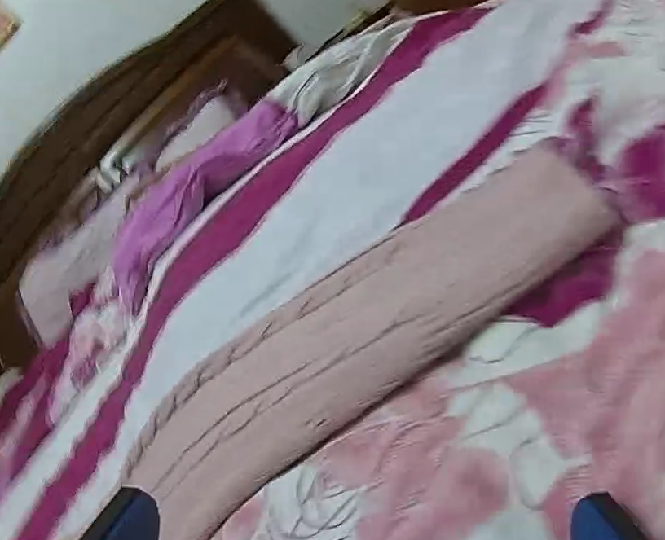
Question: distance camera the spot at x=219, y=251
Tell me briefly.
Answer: Roughly 0.47 m from the viewpoint.

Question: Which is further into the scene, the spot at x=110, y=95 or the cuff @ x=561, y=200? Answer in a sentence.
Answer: The spot at x=110, y=95 is the farther one.

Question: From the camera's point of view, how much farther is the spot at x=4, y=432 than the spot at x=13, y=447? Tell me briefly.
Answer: Estimated 0.29 m.

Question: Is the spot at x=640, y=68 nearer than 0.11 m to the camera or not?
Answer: nope

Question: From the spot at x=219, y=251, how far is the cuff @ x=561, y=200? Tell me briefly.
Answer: Best guess: 0.35 m.

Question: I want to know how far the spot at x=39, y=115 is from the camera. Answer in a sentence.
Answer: It's about 1.74 m away.

